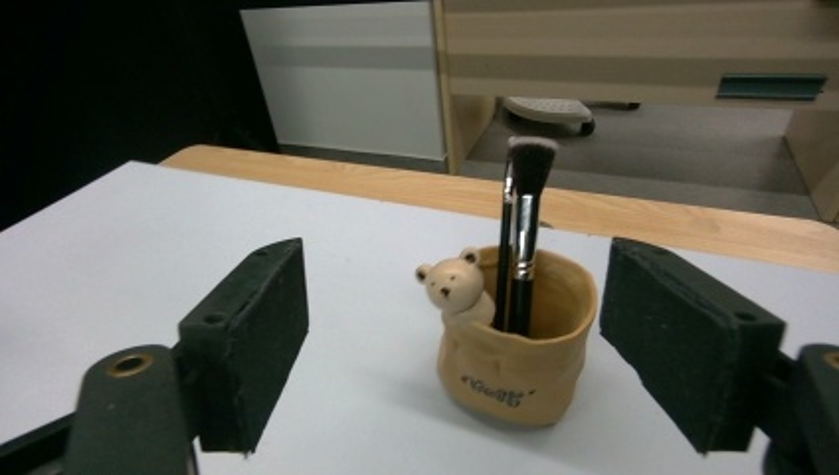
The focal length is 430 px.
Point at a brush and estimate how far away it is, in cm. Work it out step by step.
Pixel: (531, 149)
Edges: (531, 305), (533, 137)
Apparent size = √((533 - 531)² + (305 - 137)²) = 168 px
Actual size ≈ 8.8 cm
Distance from the camera = focal length × actual size / apparent size = 430 × 8.8 / 168 = 22.5 cm
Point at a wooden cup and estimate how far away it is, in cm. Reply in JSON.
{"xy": [507, 373], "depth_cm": 20.9}
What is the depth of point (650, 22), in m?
1.131
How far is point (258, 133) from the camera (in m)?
1.598
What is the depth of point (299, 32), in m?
1.502
